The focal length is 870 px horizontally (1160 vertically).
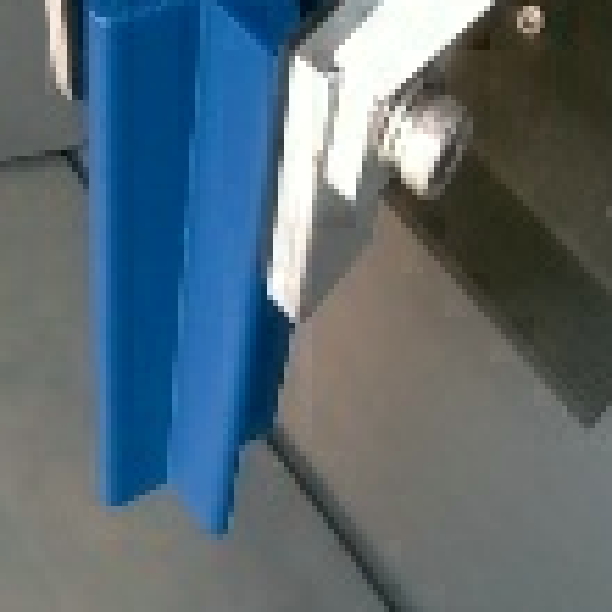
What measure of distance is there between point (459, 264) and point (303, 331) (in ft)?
0.335

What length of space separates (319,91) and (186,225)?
40mm

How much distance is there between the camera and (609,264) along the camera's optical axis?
369mm

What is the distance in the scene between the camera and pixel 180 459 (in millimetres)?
164

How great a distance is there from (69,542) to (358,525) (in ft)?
0.472

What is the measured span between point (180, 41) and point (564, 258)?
0.284 meters

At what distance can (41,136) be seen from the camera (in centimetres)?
49.4

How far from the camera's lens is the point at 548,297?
0.365m

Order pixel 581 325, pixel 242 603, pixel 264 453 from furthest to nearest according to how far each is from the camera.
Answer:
pixel 264 453
pixel 242 603
pixel 581 325

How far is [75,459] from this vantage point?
439 millimetres

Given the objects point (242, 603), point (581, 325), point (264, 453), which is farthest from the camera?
point (264, 453)

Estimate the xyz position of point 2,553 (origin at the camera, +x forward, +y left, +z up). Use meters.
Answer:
(0.418, 0.152, -0.094)

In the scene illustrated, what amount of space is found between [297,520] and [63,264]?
0.559ft

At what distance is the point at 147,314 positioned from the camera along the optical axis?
14.4cm

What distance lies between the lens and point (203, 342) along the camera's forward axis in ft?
0.474

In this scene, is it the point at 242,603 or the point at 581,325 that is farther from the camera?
the point at 242,603

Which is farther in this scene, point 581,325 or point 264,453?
point 264,453

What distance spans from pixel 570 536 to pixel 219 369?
0.284 m

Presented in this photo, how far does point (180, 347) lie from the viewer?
15.0 cm

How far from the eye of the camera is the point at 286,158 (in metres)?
0.111

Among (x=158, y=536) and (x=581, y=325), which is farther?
(x=158, y=536)

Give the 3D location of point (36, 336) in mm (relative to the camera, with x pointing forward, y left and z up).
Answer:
(462, 148, -13)

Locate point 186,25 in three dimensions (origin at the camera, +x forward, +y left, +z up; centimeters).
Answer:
(11.5, 1.6, 2.8)
